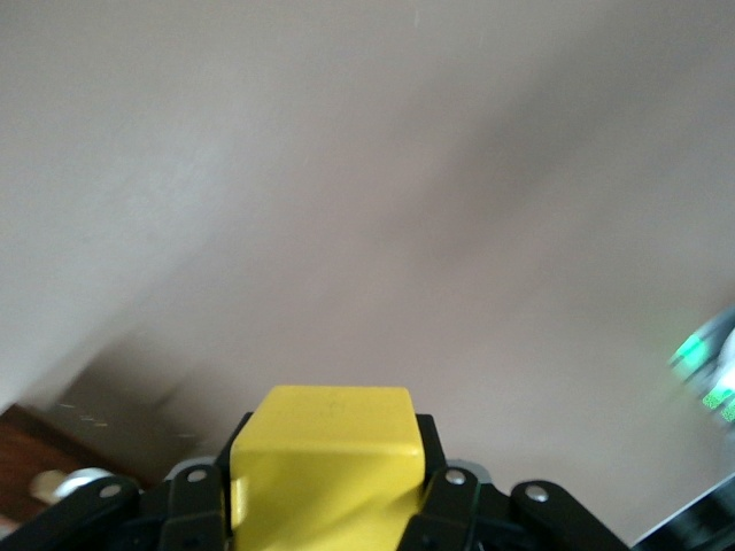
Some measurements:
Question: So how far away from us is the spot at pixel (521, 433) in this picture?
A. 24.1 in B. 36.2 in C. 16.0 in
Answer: A

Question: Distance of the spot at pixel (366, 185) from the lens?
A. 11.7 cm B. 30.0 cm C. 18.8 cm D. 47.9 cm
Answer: D

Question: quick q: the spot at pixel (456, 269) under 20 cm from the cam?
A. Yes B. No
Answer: B

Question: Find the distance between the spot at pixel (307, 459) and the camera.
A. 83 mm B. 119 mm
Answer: B

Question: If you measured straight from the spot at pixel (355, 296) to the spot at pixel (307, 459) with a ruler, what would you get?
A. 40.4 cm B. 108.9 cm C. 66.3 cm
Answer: A

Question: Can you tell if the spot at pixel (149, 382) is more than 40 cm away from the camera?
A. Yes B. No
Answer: A

